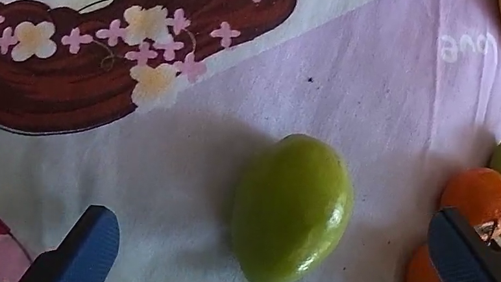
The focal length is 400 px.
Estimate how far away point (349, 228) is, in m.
0.159
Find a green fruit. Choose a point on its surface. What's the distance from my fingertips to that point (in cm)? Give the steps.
Where the fingertips would meet: pixel (270, 204), depth ≈ 13.1 cm
Green fruit: pixel (292, 200), depth ≈ 12.0 cm
Forward = object depth − fingertip depth = 12.0 − 13.1 = -1.1 cm
Right of the fingertips ≈ 0.7 cm
Down from the fingertips ≈ -0.4 cm
Distance = √(forward² + right² + down²) = √((-1.1)² + 0.7² + (-0.4)²) = 1.4 cm
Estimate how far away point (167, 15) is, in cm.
14.3
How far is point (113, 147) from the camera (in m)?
0.130
